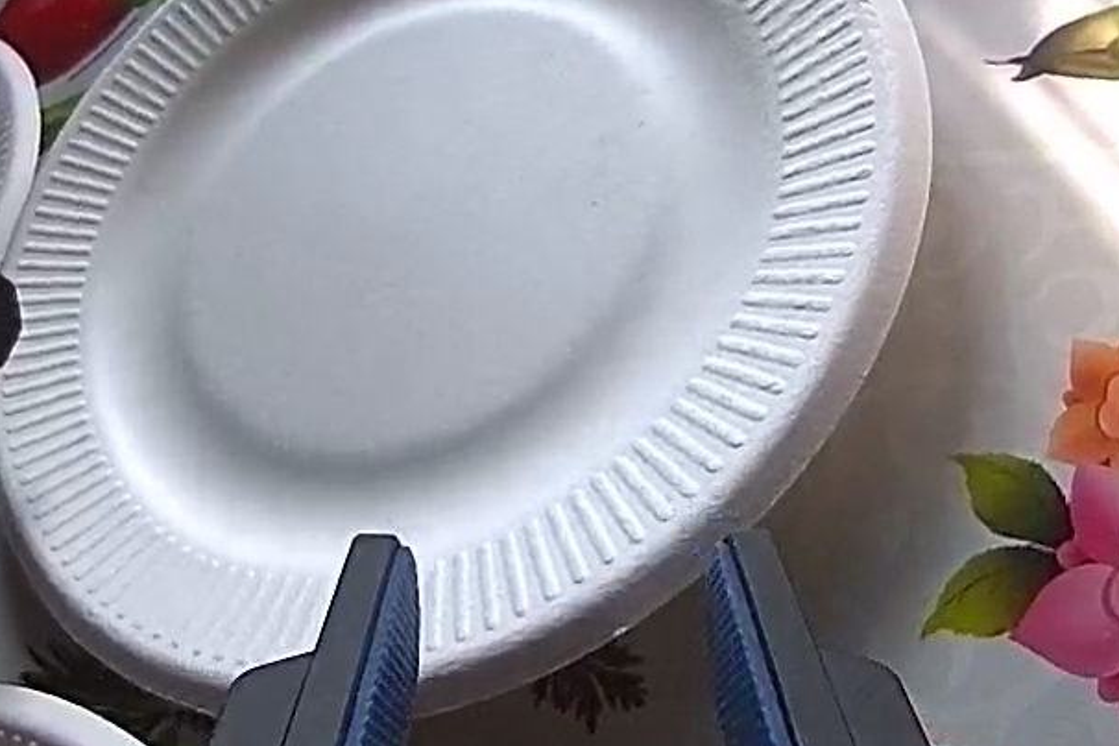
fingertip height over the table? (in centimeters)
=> 2.2cm.
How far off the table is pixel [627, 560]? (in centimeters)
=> 1.6cm.
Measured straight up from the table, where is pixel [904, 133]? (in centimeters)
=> 1.8cm.
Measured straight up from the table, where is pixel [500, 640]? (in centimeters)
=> 1.6cm.
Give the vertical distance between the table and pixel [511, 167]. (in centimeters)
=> 0.0cm.
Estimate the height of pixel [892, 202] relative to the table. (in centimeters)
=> 1.8cm.
